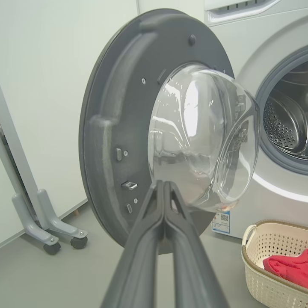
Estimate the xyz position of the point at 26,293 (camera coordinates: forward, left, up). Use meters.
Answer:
(0.535, 0.342, -0.373)

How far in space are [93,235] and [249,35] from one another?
0.79m

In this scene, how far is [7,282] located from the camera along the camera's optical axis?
1.820 feet

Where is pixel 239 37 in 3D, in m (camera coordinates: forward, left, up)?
(0.520, -0.214, 0.291)

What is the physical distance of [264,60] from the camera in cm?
52.9

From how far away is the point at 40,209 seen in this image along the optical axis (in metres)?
0.78

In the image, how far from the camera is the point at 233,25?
51.3 centimetres

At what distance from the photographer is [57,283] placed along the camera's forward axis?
1.872ft

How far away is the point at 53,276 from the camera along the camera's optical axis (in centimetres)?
58.9

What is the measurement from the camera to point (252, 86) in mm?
550

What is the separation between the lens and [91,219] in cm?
82.5

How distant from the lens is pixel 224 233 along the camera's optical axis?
711mm

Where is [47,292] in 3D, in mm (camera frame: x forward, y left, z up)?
(544, 288, -377)
